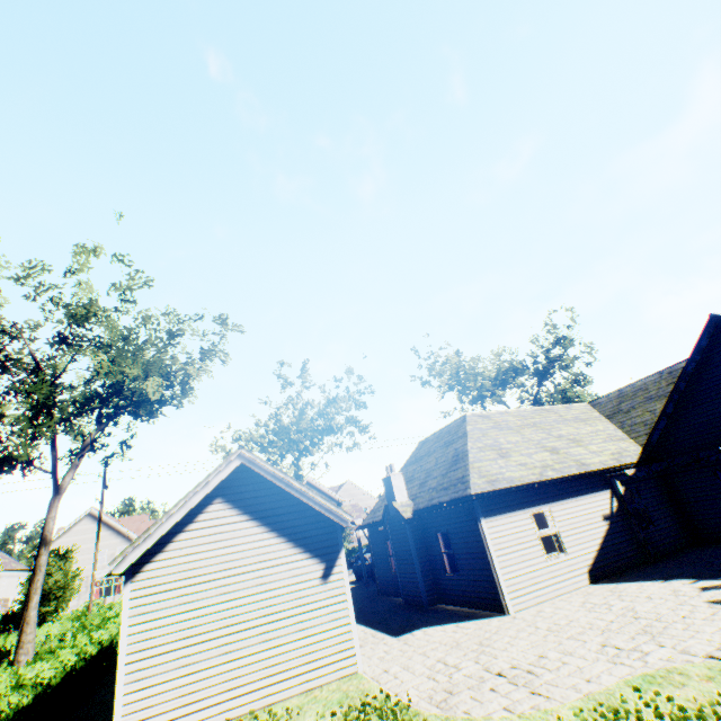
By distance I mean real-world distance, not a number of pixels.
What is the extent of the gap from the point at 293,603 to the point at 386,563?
10533 mm

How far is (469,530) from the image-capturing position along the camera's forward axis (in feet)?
40.8

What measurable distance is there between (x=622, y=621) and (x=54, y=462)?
27.4m

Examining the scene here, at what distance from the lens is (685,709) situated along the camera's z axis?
16.0ft

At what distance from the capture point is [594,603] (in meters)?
10.1

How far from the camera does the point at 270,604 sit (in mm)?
8906

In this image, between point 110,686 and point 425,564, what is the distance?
1188 centimetres

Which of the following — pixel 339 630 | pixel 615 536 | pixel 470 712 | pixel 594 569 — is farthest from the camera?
pixel 615 536

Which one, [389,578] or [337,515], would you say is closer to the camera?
[337,515]

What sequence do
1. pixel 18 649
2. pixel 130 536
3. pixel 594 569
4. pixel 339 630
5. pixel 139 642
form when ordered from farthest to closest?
pixel 130 536, pixel 18 649, pixel 594 569, pixel 339 630, pixel 139 642

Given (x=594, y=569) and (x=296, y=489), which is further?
(x=594, y=569)

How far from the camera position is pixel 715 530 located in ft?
46.3

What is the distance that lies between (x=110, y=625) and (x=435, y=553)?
49.0ft

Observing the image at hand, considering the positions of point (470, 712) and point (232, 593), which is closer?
point (470, 712)

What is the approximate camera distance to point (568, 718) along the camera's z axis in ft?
17.3

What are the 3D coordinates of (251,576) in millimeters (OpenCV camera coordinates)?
(-2726, 5409, 9039)

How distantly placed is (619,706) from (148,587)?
361 inches

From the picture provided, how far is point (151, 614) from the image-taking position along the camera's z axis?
807 centimetres

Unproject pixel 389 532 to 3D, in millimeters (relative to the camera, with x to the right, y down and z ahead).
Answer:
(1325, 7923, 16625)

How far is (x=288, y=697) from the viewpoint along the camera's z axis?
8.20 m

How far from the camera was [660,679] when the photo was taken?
5.74 meters

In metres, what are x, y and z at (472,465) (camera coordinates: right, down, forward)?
(4.34, 4.07, 13.95)

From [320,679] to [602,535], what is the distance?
1097 cm
